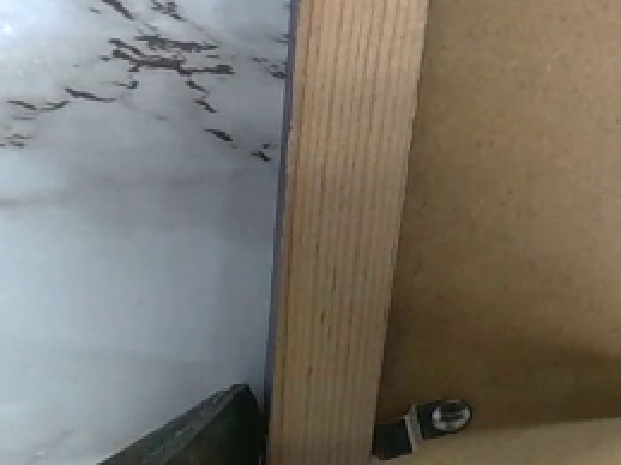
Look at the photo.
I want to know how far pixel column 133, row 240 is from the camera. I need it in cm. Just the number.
14.2
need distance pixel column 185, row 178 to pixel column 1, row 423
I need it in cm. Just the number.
5.0
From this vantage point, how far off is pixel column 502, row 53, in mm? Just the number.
127
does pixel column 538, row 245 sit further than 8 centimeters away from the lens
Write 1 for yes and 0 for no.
1
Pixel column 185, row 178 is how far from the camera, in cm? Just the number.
13.9
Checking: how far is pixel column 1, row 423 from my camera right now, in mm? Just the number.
154
